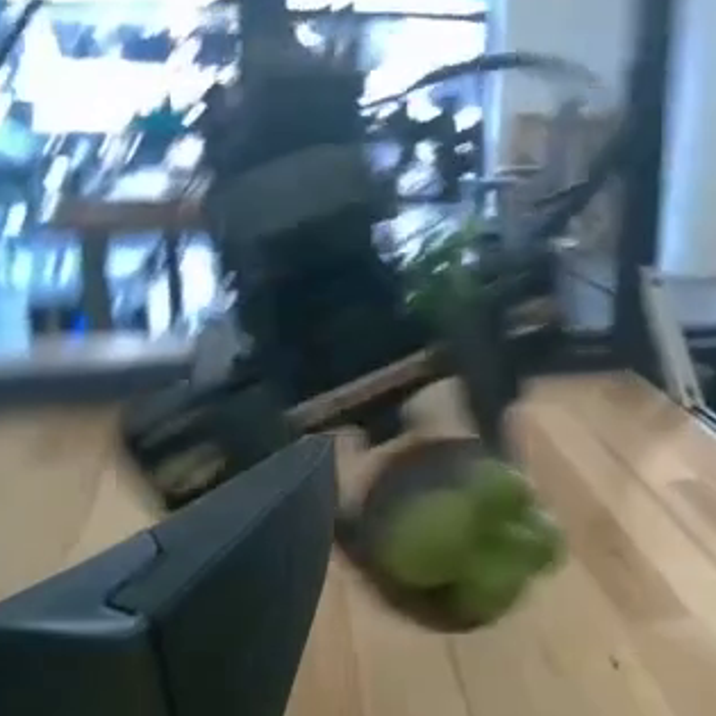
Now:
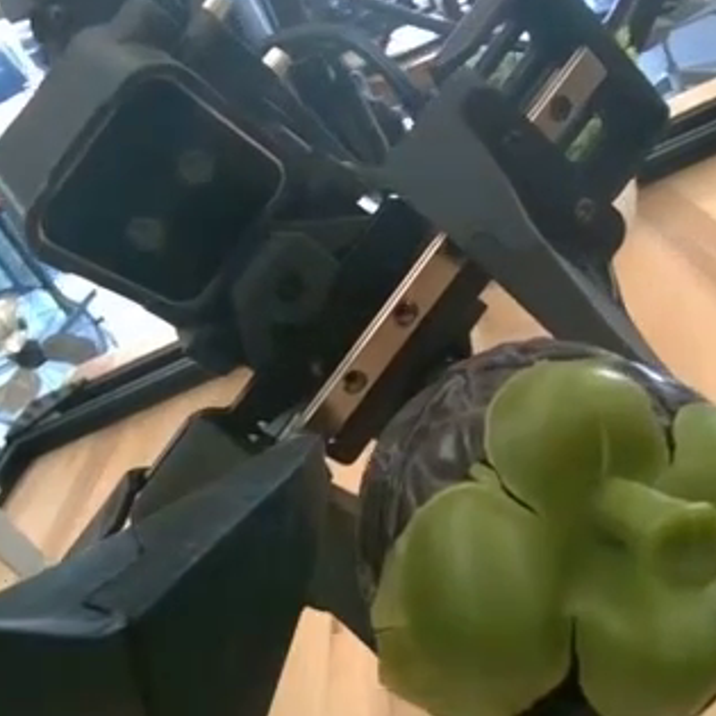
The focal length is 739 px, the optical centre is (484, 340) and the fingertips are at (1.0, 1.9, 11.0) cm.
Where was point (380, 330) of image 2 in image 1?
[376, 381]
